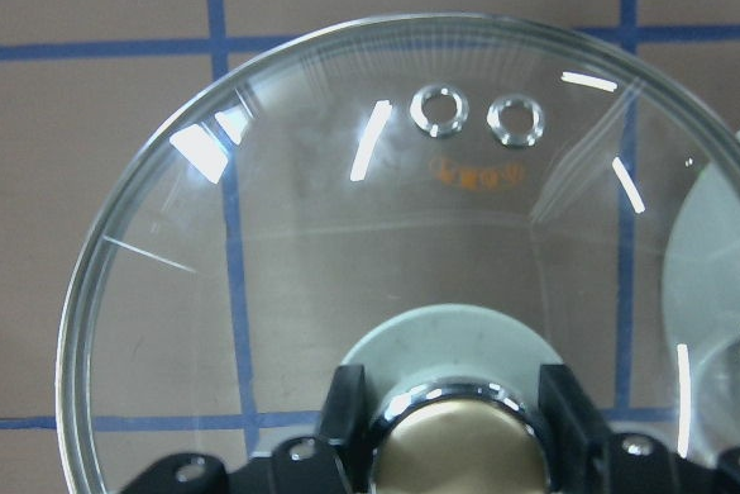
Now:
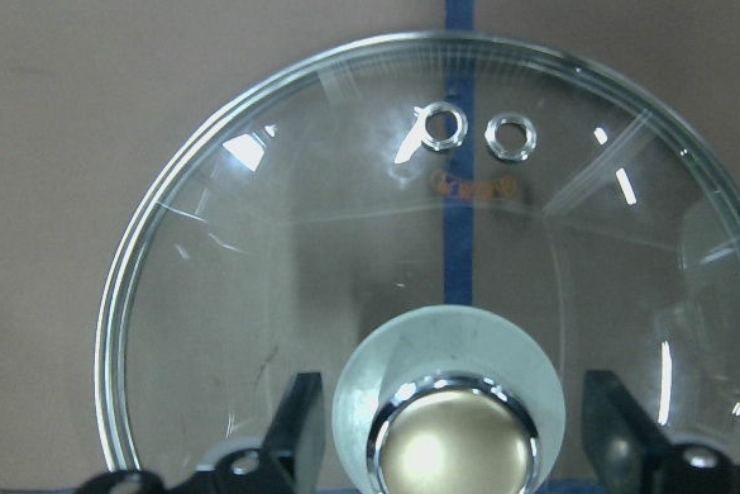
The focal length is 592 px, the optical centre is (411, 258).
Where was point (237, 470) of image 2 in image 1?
on the gripper
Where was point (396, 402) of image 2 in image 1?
moved
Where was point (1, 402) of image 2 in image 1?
out of view
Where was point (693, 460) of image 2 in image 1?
on the gripper
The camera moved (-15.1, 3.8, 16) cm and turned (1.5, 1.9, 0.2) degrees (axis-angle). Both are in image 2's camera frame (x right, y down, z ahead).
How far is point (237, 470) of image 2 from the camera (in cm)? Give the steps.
In image 1: it moves with the camera, so can't triangulate
Depth by eye ≈ 10.3 cm
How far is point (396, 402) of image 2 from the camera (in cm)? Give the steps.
In image 1: it moved, so can't triangulate
Depth by eye ≈ 14.8 cm
